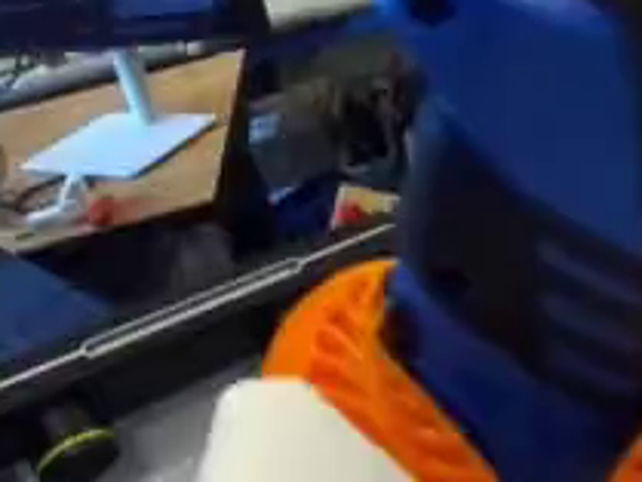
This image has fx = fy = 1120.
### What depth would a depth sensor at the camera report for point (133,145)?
1.66 m.

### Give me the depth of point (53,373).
0.29 m.

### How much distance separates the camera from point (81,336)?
0.30 m.

